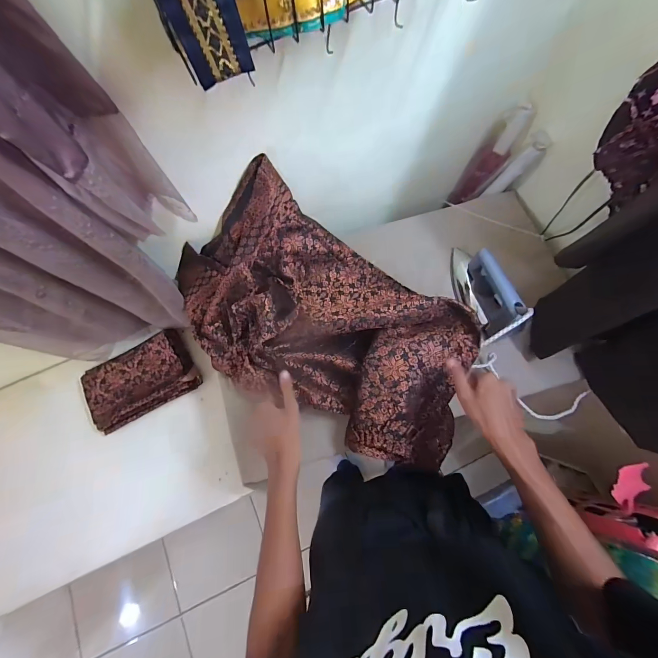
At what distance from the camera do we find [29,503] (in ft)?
2.973

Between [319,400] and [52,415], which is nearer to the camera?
[319,400]

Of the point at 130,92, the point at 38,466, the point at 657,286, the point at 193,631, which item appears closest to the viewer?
the point at 130,92

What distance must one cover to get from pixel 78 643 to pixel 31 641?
186mm

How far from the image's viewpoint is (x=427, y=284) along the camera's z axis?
0.730 m

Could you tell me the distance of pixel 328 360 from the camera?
24.56 inches

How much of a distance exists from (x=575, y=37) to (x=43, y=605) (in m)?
2.616

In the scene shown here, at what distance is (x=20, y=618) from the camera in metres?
1.344

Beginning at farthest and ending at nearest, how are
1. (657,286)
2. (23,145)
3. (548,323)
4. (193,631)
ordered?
(193,631), (548,323), (657,286), (23,145)

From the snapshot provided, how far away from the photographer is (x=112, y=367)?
0.803m

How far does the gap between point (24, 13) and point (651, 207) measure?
79.6 centimetres

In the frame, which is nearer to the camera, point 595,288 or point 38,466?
point 595,288

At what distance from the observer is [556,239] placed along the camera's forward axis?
2.349ft

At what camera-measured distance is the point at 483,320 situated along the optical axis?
26.14 inches

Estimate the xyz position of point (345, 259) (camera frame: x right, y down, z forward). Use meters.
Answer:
(0.039, -0.168, 0.733)

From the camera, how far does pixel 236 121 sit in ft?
1.520

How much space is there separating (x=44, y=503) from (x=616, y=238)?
156.3 centimetres

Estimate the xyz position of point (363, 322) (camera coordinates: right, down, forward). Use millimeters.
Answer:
(68, -13, 594)

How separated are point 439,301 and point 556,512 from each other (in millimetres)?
355

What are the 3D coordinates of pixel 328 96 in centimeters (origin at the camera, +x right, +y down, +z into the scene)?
(-0.1, -36.1, 47.4)

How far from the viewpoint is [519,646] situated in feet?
0.755

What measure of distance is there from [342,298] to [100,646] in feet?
7.218

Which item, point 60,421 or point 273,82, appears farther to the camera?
point 60,421
